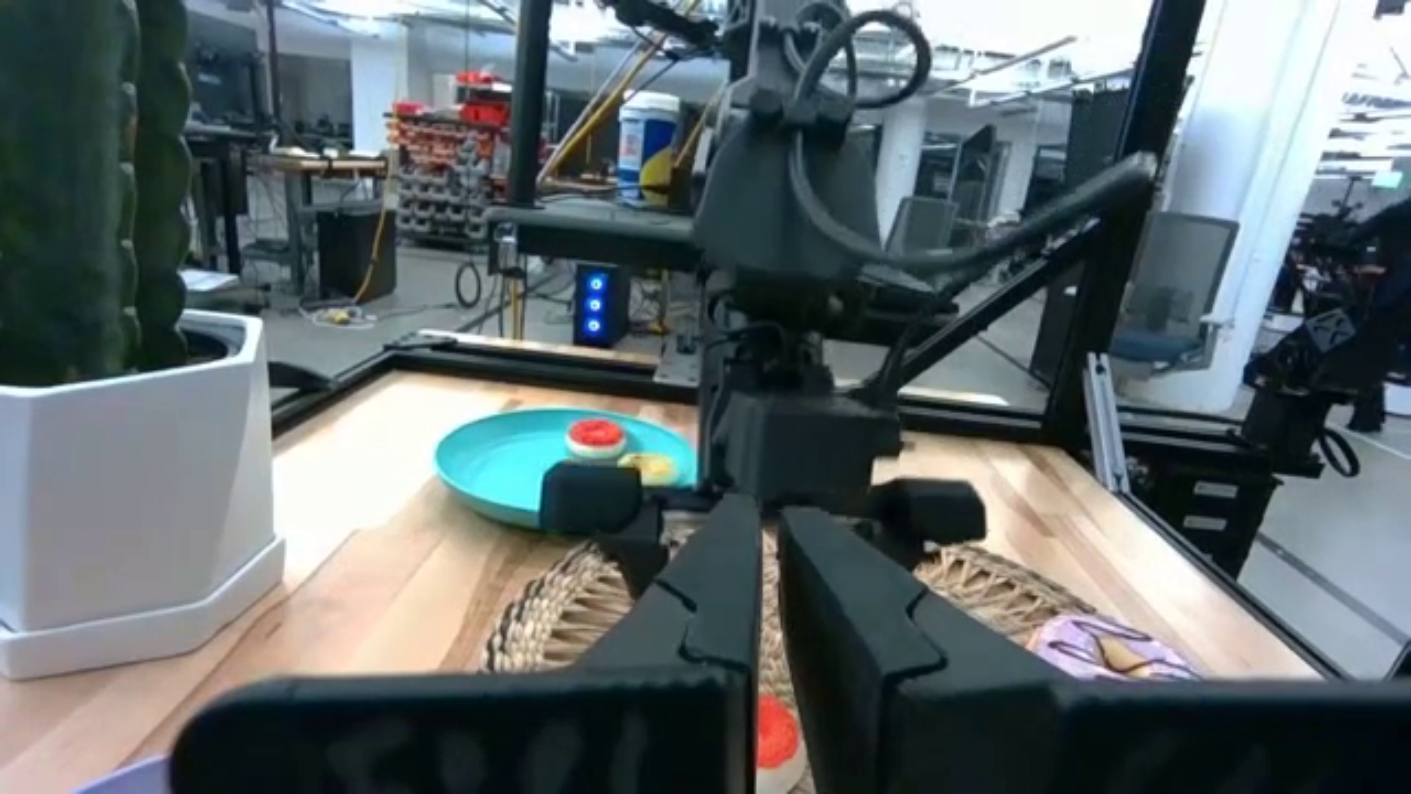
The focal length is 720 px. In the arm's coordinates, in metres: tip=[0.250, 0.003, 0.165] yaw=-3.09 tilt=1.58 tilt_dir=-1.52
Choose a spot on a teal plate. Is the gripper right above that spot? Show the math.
Teal plate: at (497, 468)
Spot straight below the gripper: below the picture
Offset right in the picture ≈ -0.131 m
Offset up in the picture ≈ 0.316 m
Picture right, in the arm's axes = (cos(yaw), sin(yaw)) = (cos(-3.09), sin(-3.09)) = (-0.999, -0.052)
Picture up, in the arm's axes = (-sin(yaw), cos(yaw)) = (0.052, -0.999)
Move = offset right × picture right + offset up × picture up = -0.131 × (-0.999, -0.052) + 0.316 × (0.052, -0.999) = (0.147, -0.309) m
New position = tip + move = (0.250, 0.003) + (0.147, -0.309) = (0.397, -0.306) m
Distance to move = √(0.147² + (-0.309)²) = 0.342 m
Lined up (within 0.02 m)? 0.342 ≥ 0.02, so no
